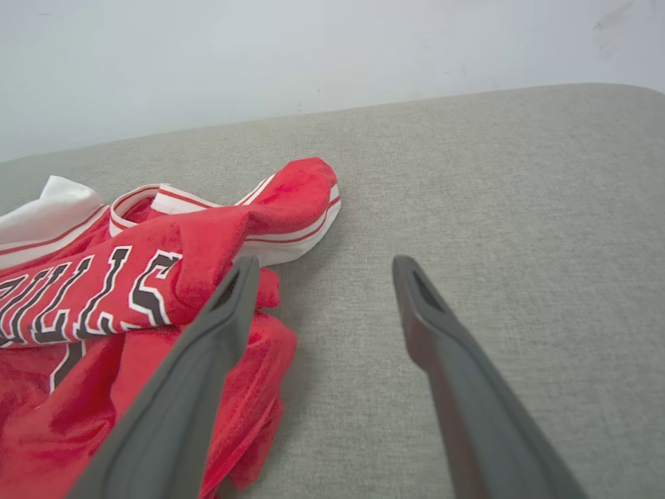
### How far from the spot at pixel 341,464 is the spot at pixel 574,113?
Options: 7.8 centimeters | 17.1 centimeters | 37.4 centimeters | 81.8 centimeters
37.4 centimeters

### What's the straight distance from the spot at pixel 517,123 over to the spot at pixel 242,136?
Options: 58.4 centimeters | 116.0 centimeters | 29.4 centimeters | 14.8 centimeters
29.4 centimeters

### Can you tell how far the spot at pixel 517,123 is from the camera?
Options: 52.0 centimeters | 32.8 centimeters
32.8 centimeters

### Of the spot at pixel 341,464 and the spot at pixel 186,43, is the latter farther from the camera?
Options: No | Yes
Yes

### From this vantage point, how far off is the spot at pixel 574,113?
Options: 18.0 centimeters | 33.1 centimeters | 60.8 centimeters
33.1 centimeters

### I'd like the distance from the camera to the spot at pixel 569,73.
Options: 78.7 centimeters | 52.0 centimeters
52.0 centimeters

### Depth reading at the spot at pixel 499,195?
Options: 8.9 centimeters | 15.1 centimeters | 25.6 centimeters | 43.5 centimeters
25.6 centimeters

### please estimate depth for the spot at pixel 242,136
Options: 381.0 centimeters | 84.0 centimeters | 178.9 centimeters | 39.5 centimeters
39.5 centimeters

